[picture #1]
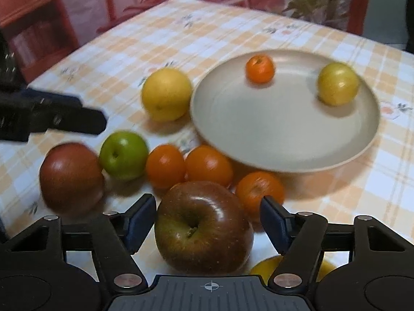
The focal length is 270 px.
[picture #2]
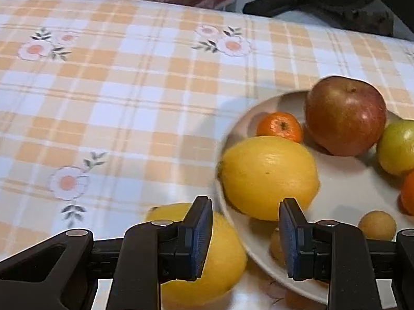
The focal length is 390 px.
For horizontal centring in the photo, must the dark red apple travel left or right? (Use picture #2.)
Left
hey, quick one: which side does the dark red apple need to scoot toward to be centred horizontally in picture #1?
Right
